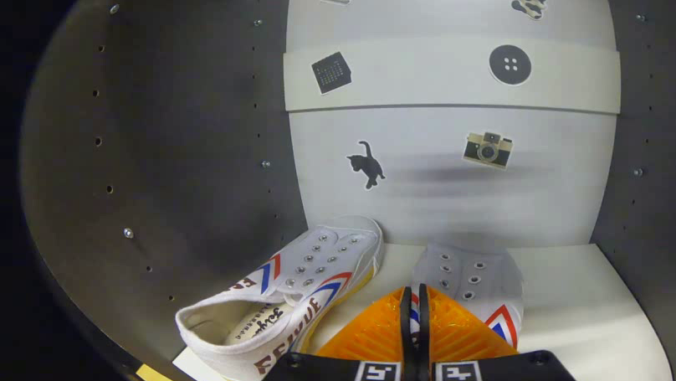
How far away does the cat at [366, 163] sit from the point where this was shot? 0.268 m
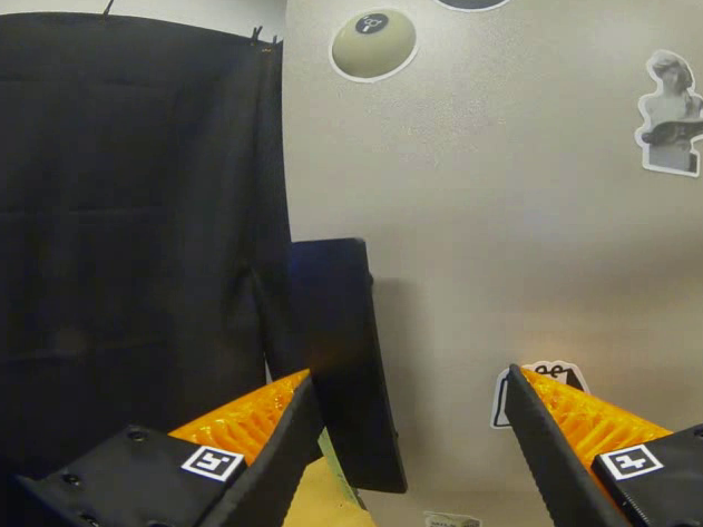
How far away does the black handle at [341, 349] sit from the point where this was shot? 0.140 m
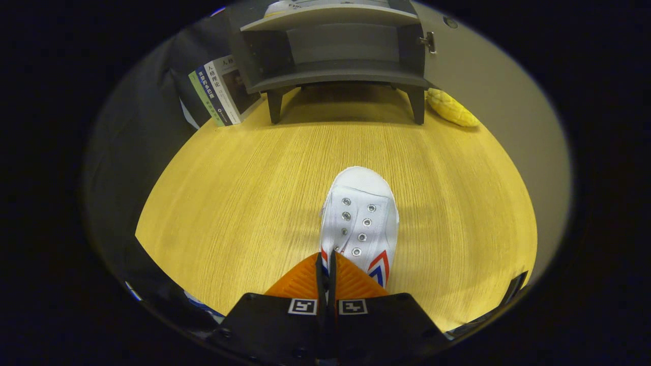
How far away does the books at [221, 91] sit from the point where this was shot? 0.292 m
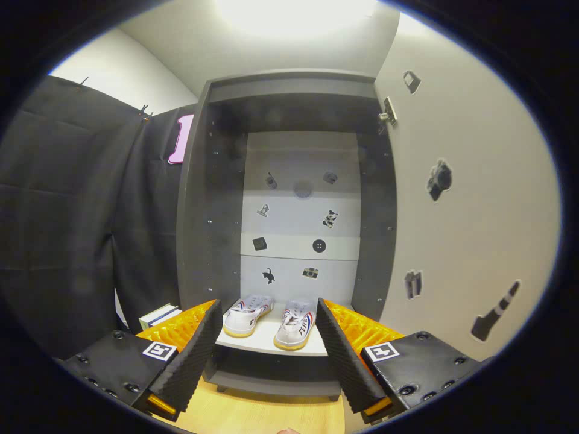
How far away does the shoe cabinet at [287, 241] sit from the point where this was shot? 0.555 m
